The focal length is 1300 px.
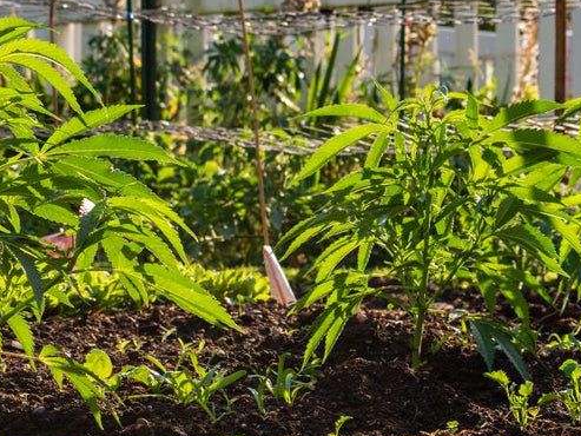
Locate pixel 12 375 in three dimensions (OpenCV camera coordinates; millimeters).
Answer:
(-712, 403, 3286)

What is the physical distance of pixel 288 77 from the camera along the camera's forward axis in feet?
22.7

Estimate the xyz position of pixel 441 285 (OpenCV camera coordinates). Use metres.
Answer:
(0.38, 0.17, 3.35)

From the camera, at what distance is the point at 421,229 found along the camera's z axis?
3199 millimetres

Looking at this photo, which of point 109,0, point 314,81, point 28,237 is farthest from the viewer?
point 109,0

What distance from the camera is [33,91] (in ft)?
8.97

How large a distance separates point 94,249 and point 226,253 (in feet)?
10.8

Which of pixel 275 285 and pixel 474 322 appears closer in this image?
pixel 474 322

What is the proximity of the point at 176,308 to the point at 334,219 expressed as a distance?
1.21 meters

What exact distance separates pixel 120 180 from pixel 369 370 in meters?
1.02

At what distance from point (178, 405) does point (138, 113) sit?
298 centimetres

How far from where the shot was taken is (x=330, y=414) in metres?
3.07

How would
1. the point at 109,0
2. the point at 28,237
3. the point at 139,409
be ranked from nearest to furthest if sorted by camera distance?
the point at 28,237 < the point at 139,409 < the point at 109,0

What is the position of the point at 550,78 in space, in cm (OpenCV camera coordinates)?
(139, -75, 704)

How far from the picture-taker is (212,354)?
3572mm

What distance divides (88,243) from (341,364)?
106 centimetres

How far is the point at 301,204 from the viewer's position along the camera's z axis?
18.9 feet

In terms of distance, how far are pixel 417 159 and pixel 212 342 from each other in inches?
37.0

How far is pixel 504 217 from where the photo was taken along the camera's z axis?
10.3ft

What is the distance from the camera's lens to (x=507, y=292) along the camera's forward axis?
130 inches

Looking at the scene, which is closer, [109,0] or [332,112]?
[332,112]

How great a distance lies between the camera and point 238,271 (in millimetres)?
4717

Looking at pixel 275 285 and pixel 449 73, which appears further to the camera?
pixel 449 73
